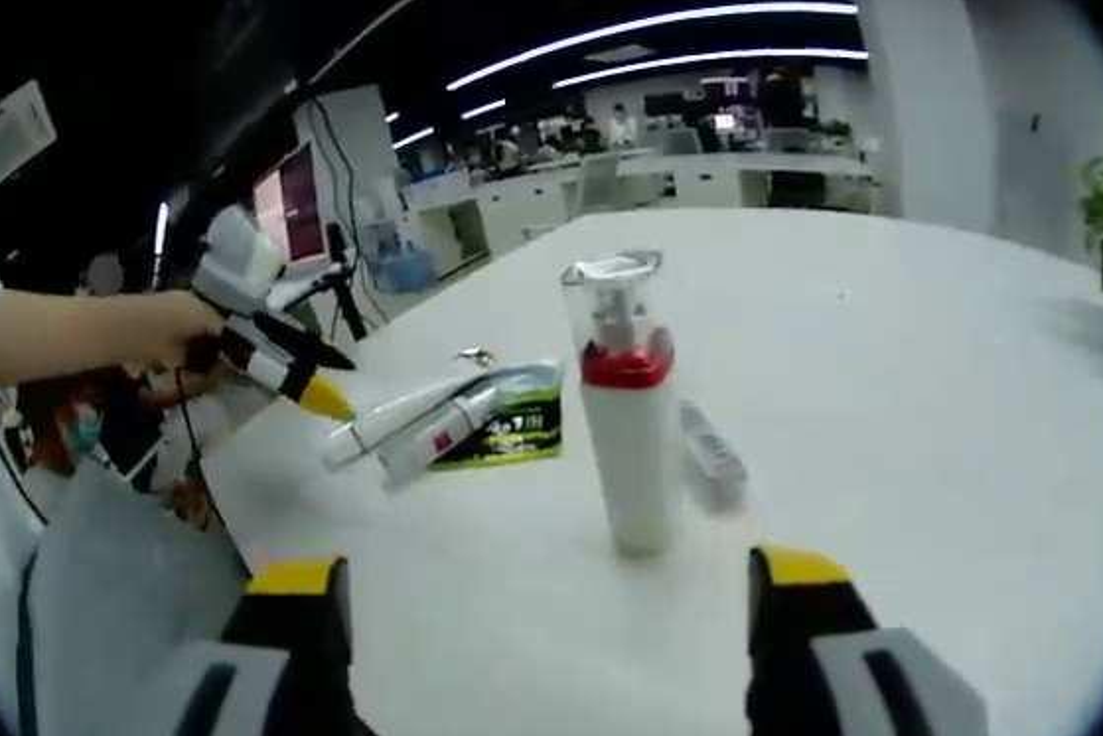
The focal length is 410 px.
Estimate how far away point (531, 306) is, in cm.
61.6
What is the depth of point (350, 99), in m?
3.828
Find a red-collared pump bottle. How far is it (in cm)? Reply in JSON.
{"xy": [624, 344], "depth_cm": 16.7}
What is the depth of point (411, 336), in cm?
62.8
